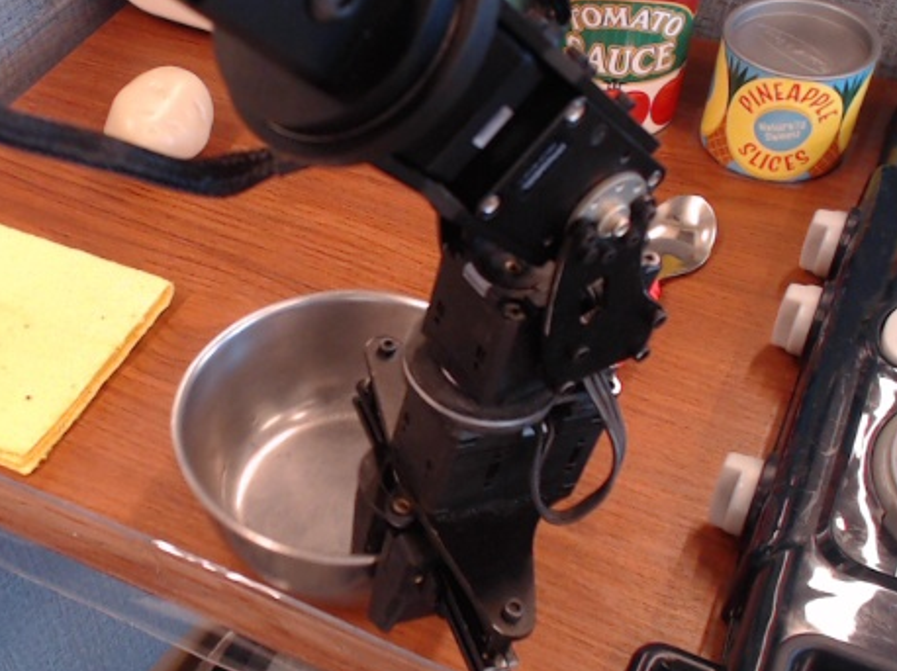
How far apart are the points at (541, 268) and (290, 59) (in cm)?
11.4
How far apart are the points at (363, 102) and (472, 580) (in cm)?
16.1
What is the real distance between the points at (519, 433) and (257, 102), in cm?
14.0
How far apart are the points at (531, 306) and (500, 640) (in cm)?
9.6
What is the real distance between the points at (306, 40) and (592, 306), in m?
0.13
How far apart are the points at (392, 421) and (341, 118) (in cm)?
16.3
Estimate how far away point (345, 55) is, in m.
0.17
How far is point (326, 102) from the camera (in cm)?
17.4
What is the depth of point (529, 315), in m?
0.26
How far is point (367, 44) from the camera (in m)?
0.17
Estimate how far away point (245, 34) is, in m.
0.16
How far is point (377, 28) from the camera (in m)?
0.17
